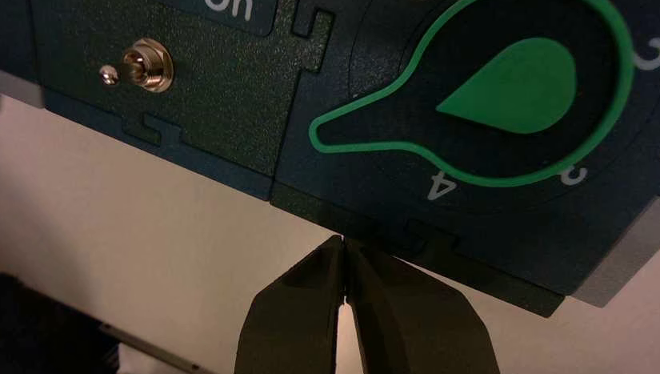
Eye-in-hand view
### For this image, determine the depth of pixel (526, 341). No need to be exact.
It's roughly 0.22 meters from the lens.

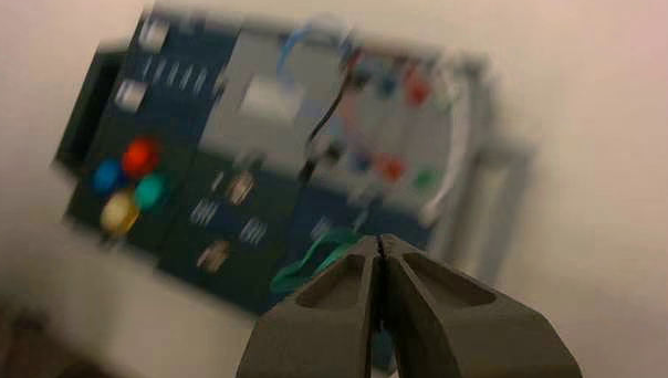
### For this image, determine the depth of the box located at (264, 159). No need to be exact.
It's roughly 0.36 meters from the lens.

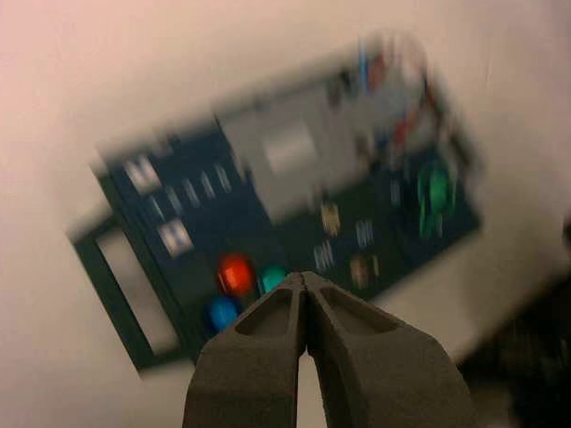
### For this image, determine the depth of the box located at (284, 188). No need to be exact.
It's roughly 0.37 meters from the lens.

